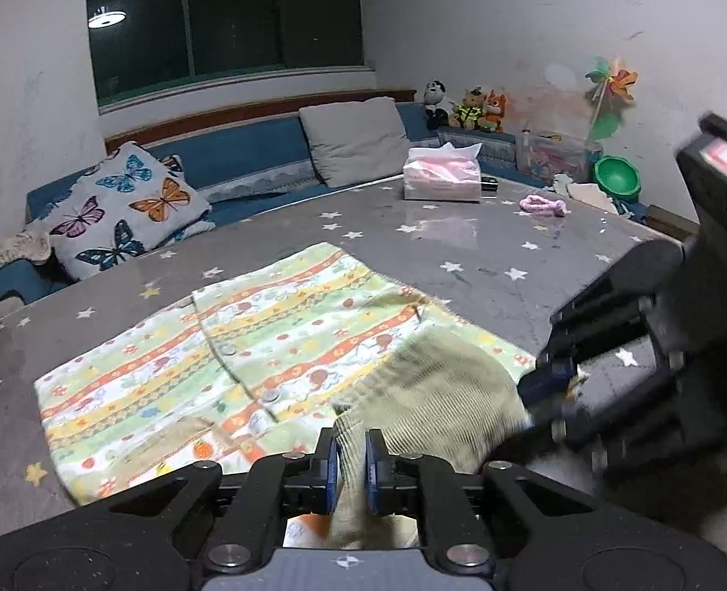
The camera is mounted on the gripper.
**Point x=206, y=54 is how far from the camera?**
The depth is 85.2 inches.

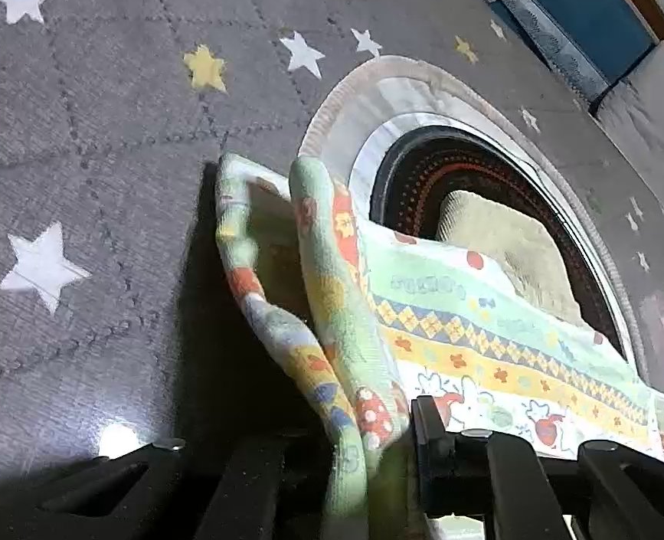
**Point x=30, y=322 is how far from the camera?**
The depth is 5.0 inches.

